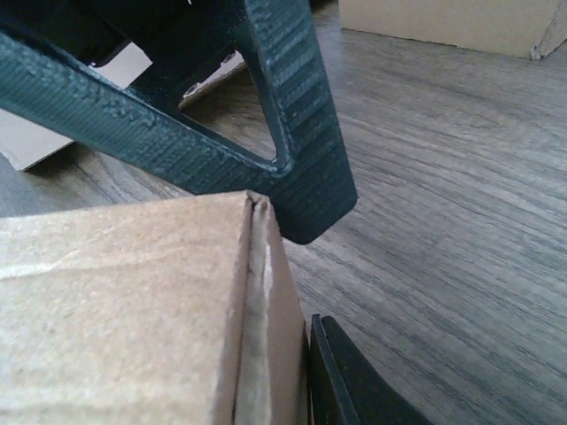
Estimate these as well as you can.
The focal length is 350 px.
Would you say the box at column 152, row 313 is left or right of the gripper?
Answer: left
